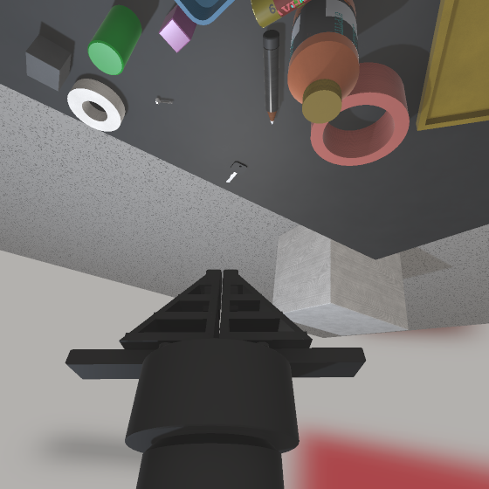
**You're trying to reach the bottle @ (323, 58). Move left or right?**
right

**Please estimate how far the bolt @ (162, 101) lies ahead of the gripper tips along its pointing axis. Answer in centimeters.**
30.3 cm

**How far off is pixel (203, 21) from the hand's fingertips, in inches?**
9.9 in

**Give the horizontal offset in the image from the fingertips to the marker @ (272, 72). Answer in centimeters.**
right by 4.3 cm

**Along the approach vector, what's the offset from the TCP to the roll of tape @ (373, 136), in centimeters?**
25.2 cm

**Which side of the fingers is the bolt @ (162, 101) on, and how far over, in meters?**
left by 0.092 m

